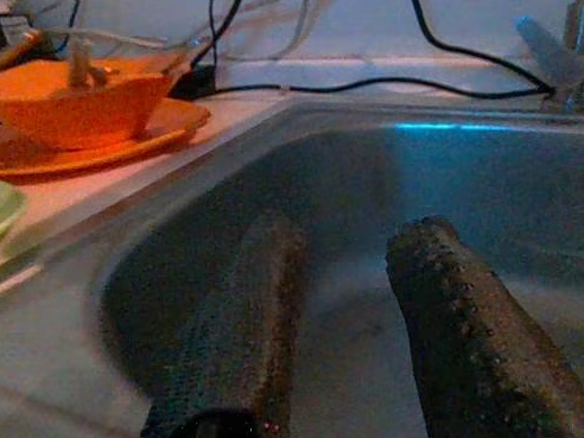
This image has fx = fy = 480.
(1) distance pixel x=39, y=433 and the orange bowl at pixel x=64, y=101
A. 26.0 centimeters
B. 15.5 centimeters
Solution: A. 26.0 centimeters
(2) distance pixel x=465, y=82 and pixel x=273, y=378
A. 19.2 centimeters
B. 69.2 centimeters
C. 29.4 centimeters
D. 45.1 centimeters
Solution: D. 45.1 centimeters
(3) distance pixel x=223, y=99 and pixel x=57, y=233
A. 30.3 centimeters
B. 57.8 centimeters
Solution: A. 30.3 centimeters
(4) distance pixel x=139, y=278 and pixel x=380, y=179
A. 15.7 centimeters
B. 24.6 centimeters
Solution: B. 24.6 centimeters
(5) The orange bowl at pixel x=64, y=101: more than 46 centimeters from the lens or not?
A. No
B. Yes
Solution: A. No
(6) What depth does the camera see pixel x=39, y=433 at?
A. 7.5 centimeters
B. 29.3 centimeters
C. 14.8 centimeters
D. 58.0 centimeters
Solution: C. 14.8 centimeters
